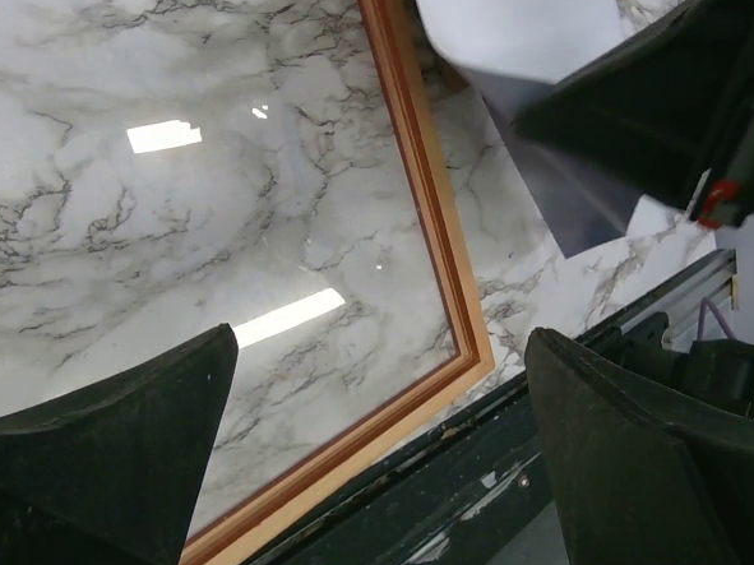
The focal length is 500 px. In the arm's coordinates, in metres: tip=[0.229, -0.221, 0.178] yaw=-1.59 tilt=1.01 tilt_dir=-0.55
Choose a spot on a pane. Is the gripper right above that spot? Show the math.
Pane: at (200, 175)
Spot straight below the gripper: (210, 299)
Offset right in the picture: about -0.004 m
Offset up in the picture: about 0.068 m
Picture right, in the arm's axes = (cos(yaw), sin(yaw)) = (cos(-1.59), sin(-1.59)) = (-0.019, -1.000)
Picture up, in the arm's axes = (-sin(yaw), cos(yaw)) = (1.000, -0.019)
Move = offset right * picture right + offset up * picture up = -0.004 * (-0.019, -1.000) + 0.068 * (1.000, -0.019) = (0.068, 0.003) m
Target = tip + move = (0.229, -0.221) + (0.068, 0.003) = (0.297, -0.218) m
Length of the move = sqrt(0.068^2 + 0.003^2) = 0.068 m
Lined up (within 0.02 m)? 0.068 >= 0.02, so no
